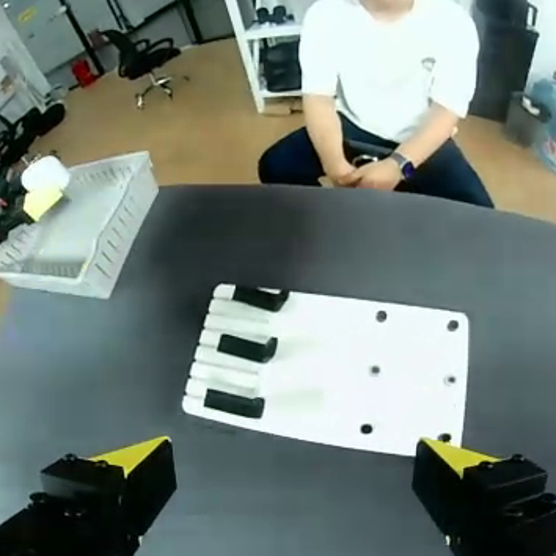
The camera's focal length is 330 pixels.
| width (the board at pixel (x=340, y=380)) | 16 cm. |
| estimated 3D distance, the board at pixel (x=340, y=380) to the grey box at pixel (x=79, y=220) | 58 cm. |
| the grey box at pixel (x=79, y=220) camera distance | 52 cm. |
